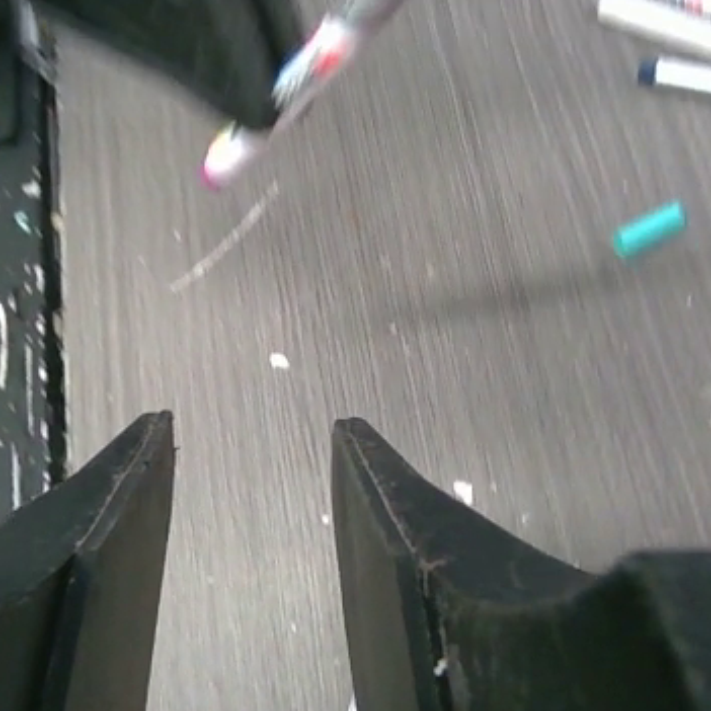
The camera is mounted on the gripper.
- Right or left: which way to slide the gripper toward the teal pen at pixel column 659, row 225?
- right
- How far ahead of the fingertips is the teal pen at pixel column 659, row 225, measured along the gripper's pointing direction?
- 18.4cm
